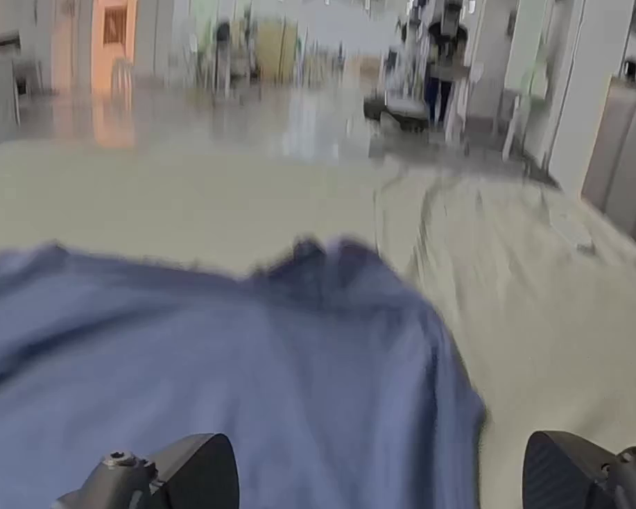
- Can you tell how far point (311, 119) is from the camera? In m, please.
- 4.381 m
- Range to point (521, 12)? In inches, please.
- 135.2 in
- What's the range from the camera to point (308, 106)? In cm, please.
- 510.5 cm
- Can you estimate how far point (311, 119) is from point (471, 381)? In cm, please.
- 436.5 cm
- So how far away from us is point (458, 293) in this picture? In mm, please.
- 495 mm
